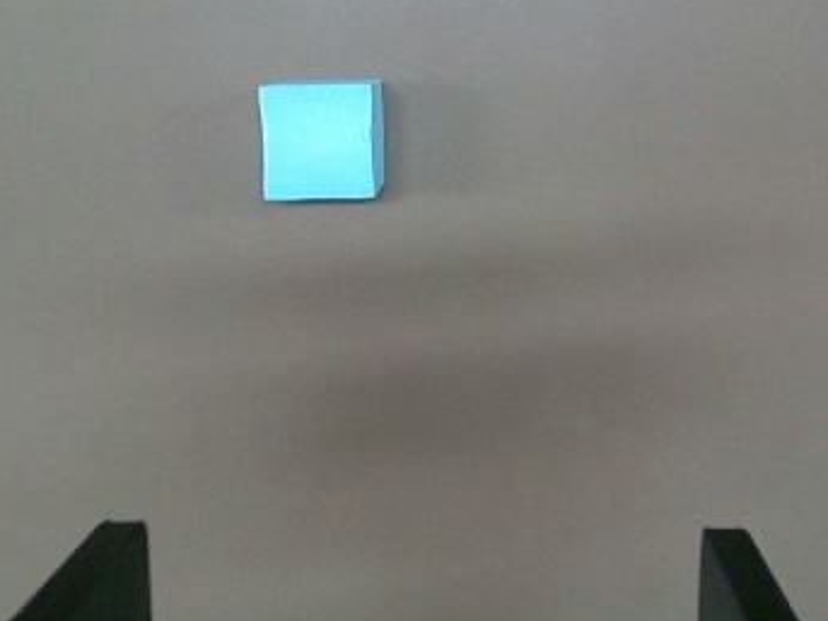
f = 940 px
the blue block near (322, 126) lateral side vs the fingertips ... left
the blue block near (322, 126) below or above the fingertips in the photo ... above
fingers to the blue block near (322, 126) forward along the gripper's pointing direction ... 340 millimetres
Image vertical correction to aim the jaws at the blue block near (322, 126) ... up
